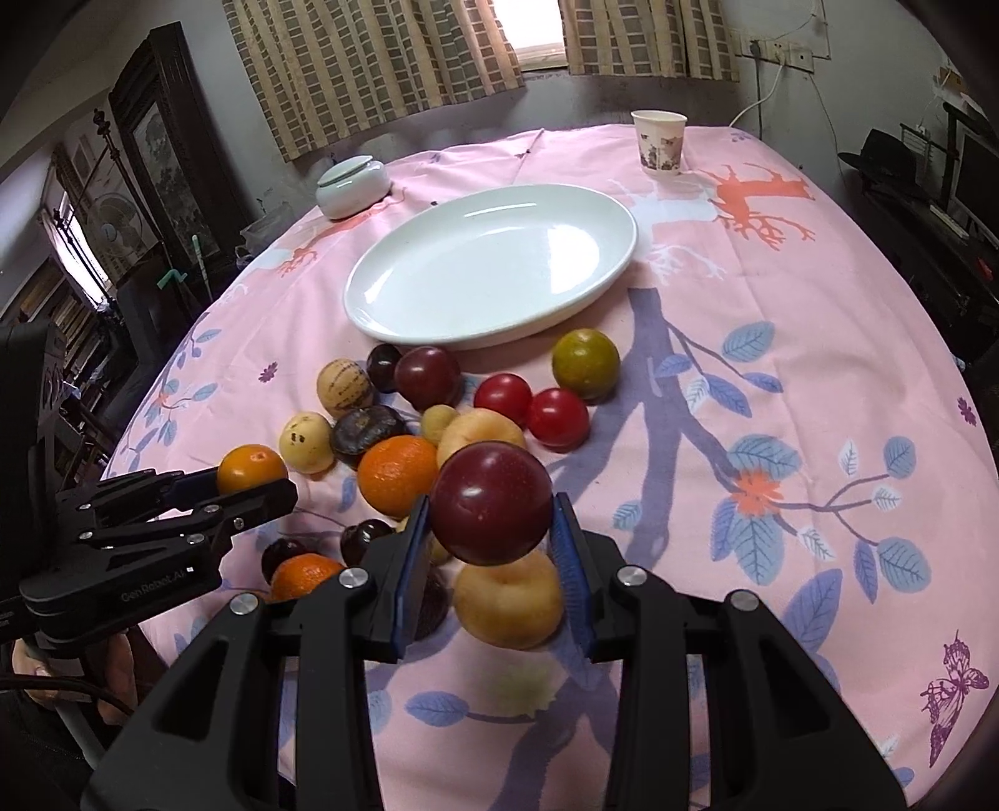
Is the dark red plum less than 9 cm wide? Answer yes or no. yes
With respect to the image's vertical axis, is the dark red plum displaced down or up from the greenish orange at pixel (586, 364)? down
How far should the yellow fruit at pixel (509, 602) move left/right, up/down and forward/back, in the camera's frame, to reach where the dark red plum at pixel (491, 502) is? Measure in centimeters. left 0.6 cm, up 4.7 cm, back 2.6 cm
